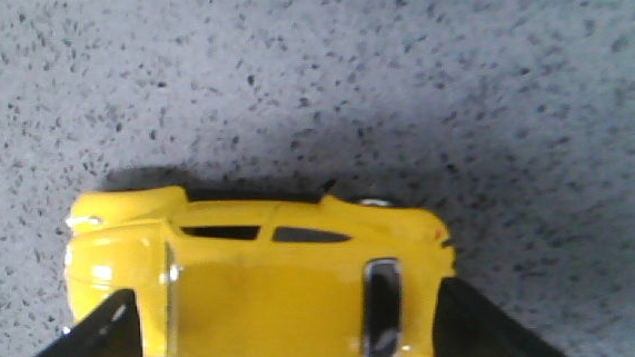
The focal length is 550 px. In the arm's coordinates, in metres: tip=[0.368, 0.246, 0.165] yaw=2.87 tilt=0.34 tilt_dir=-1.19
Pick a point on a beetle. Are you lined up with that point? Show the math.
Beetle: pixel (267, 294)
Where the gripper would land: (304, 313)
Error right in the picture ≈ -0.008 m
Error up in the picture ≈ 0.004 m
Picture right, in the arm's axes = (cos(yaw), sin(yaw)) = (cos(2.87), sin(2.87)) = (-0.963, 0.268)
Picture up, in the arm's axes = (-sin(yaw), cos(yaw)) = (-0.268, -0.963)
Move = error right × picture right + error up × picture up = -0.008 × (-0.963, 0.268) + 0.004 × (-0.268, -0.963) = (0.007, -0.006) m
Goal = tip + move = (0.368, 0.246) + (0.007, -0.006) = (0.375, 0.240) m
Distance to move = √(0.007² + (-0.006)²) = 0.009 m
Lined up (within 0.02 m)? 0.009 < 0.02, so yes
